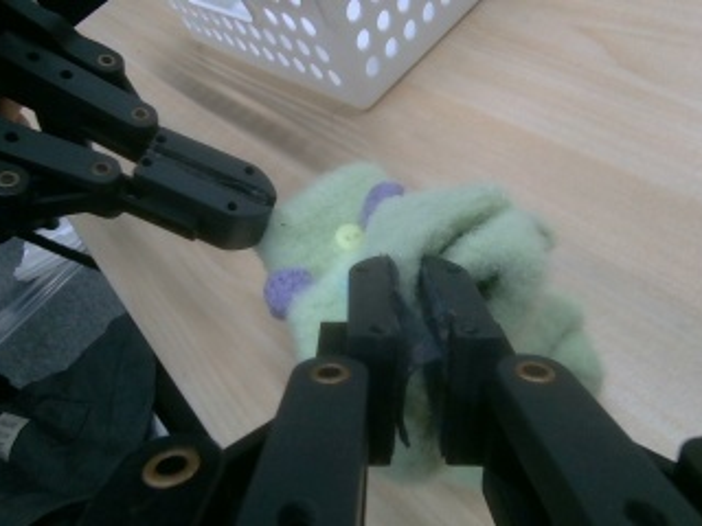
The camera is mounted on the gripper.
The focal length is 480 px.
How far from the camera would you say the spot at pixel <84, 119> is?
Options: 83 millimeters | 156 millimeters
156 millimeters
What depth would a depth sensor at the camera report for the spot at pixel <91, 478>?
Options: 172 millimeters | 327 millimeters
327 millimeters
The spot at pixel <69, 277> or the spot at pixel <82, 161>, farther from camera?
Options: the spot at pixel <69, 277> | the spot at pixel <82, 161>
the spot at pixel <69, 277>
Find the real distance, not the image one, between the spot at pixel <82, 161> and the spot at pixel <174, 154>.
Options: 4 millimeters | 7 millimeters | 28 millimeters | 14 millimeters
28 millimeters
